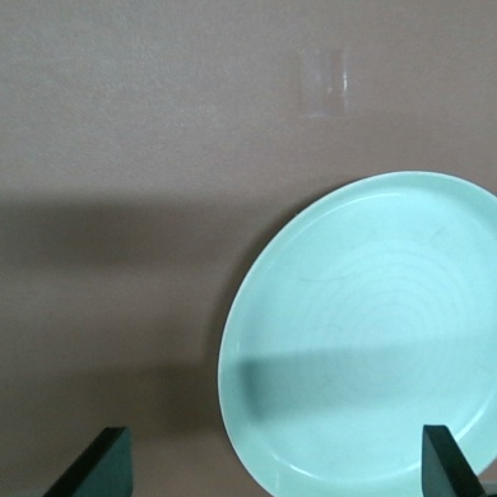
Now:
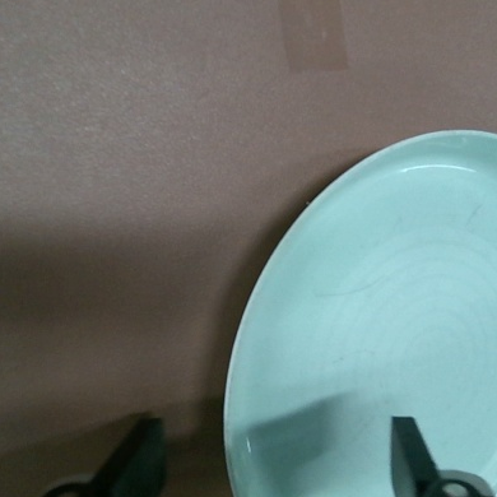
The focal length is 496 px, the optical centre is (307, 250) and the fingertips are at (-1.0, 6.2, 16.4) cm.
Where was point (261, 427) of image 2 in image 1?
[248, 364]
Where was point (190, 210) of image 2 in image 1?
[216, 208]
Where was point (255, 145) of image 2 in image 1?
[268, 167]
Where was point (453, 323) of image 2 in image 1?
[409, 315]
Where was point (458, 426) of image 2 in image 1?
[405, 396]
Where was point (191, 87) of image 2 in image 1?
[227, 123]
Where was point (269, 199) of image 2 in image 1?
[274, 206]
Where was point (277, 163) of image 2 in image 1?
[282, 181]
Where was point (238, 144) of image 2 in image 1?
[256, 165]
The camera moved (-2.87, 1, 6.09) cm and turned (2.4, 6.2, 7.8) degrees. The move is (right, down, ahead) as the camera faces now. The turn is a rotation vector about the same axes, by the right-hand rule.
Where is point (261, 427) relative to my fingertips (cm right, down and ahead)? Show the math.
Same point in image 1: (248, 364)
Lens distortion: small
Corrected for the turn = (248, 364) rotated by (-2.4, -6.2, -7.8) degrees = (210, 399)
Shift in x = 210 - 261 = -51 px
Pixels from centre = 210 - 307 = -97 px
Depth = (focal length * move right - pixels from centre * move ahead) / shift = (496 * (-2.87) - (-97) * 6.09) / (-51) = (-1423.52 - (-590.73)) / (-51) = -832.79 / (-51) = 16.3 cm
Right of the camera = (x - centre x) * depth / focal length = (261 - 307) * 16.3 / 496 = -1.5 cm
Down from the camera = (y - centre y) * depth / focal length = (427 - 250) * 16.3 / 496 = 5.8 cm
Offset = (right, down, depth) - fingertips = (-1.5, 5.8, 16.3) - (-1.0, 6.2, 16.4) = (-0.5, -0.4, -0.1) cm
Between the fingers? yes
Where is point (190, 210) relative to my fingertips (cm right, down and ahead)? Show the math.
Same point in image 1: (216, 208)
Lens distortion: small
Corrected for the turn = (216, 208) rotated by (-2.4, -6.2, -7.8) degrees = (156, 245)
Shift in y = 245 - 210 = 35 px
Pixels from centre = 245 - 250 = -5 px
Depth = (focal length * move down - pixels from centre * move ahead) / shift = (496 * 1 - (-5) * 6.09) / 35 = (496 - (-30.45)) / 35 = 526.45 / 35 = 15.0 cm
Right of the camera = (x - centre x) * depth / focal length = (190 - 307) * 15.0 / 496 = -3.5 cm
Down from the camera = (y - centre y) * depth / focal length = (210 - 250) * 15.0 / 496 = -1.2 cm
Offset = (right, down, depth) - fingertips = (-3.5, -1.2, 15.0) - (-1.0, 6.2, 16.4) = (-2.5, -7.4, -1.4) cm
Between the fingers? no
